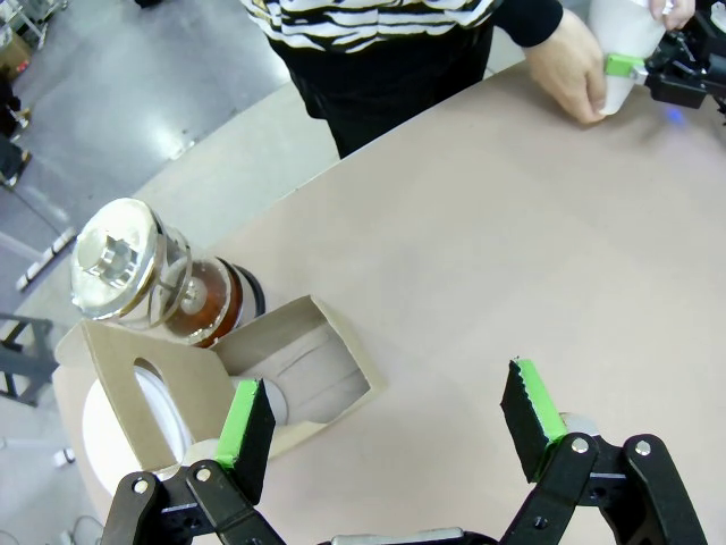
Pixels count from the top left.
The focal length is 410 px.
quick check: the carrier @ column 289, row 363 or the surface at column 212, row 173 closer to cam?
the carrier @ column 289, row 363

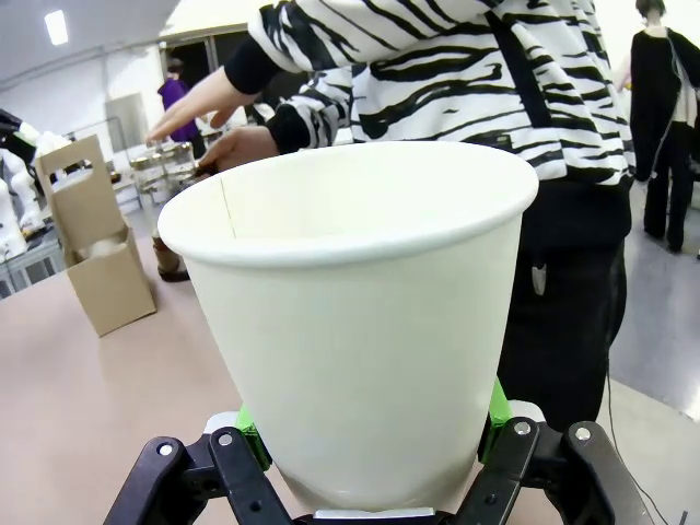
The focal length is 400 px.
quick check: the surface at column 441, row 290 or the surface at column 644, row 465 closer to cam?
the surface at column 441, row 290

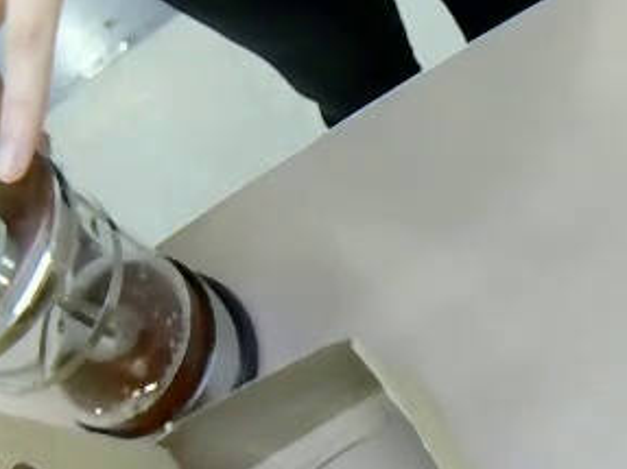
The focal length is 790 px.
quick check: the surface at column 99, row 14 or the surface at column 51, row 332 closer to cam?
the surface at column 51, row 332

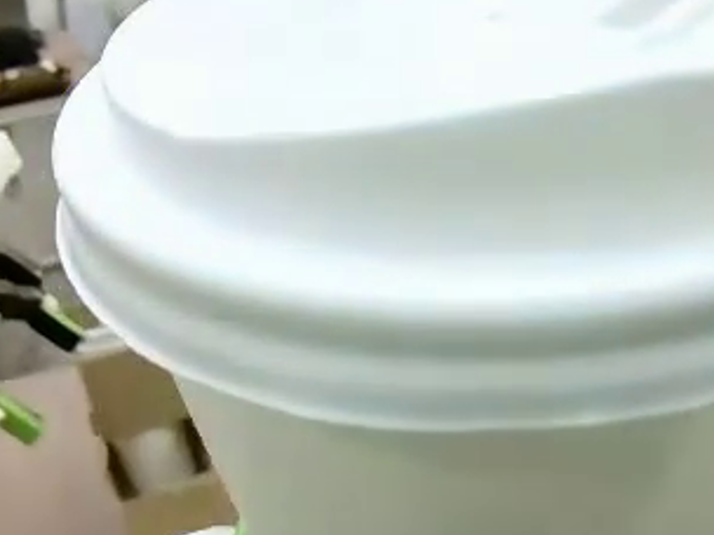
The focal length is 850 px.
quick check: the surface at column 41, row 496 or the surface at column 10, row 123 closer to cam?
the surface at column 41, row 496

